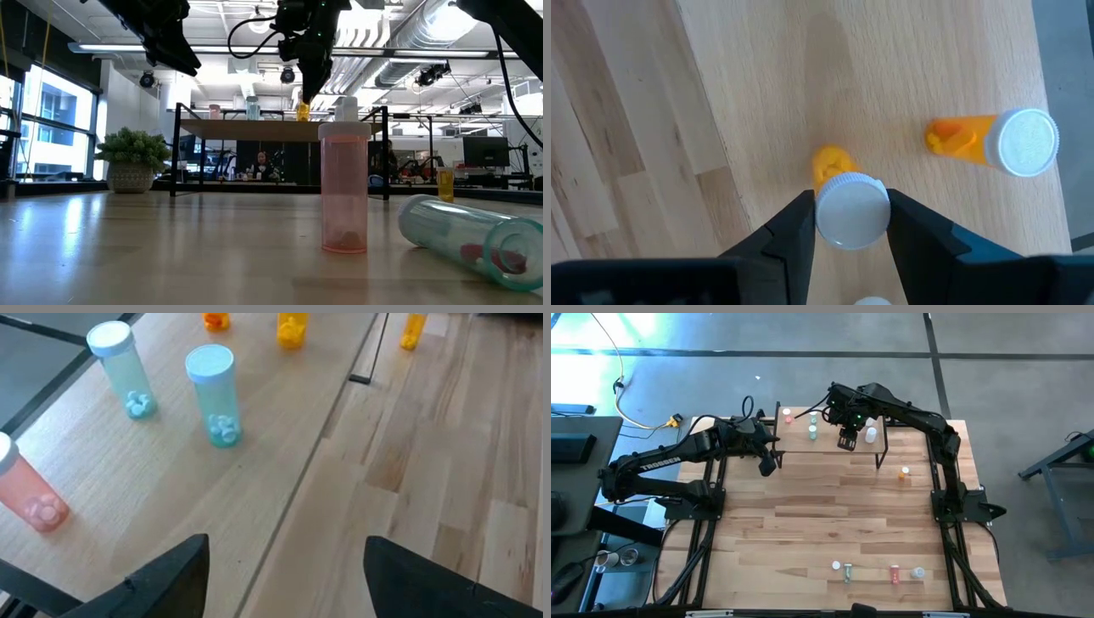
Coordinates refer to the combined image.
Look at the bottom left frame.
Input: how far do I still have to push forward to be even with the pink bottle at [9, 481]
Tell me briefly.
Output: 69 mm forward.
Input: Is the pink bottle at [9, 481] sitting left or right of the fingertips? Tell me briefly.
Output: Left, judging by the image.
